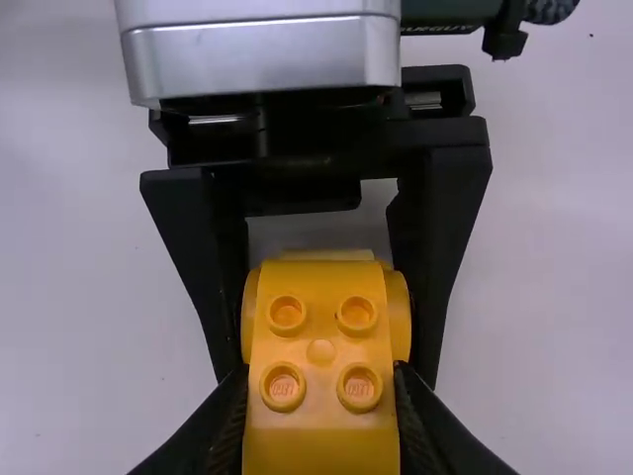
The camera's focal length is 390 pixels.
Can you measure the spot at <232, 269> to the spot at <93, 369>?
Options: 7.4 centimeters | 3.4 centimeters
7.4 centimeters
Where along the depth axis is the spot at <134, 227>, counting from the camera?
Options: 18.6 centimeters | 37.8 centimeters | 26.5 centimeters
18.6 centimeters
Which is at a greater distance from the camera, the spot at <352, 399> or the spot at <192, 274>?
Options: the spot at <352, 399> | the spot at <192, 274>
the spot at <192, 274>
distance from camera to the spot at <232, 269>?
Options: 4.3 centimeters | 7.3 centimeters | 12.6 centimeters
12.6 centimeters
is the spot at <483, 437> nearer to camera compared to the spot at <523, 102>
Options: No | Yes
Yes
